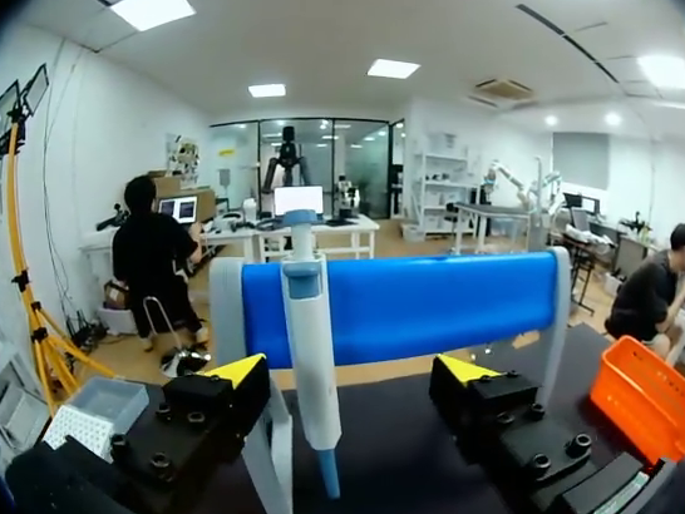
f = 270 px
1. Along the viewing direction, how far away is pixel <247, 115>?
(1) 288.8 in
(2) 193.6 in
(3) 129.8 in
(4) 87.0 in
(2) 193.6 in
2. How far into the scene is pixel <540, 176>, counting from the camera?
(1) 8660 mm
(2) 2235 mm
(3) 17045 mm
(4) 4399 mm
(2) 2235 mm
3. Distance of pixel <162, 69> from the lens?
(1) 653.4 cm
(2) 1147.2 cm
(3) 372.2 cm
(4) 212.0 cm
(4) 212.0 cm
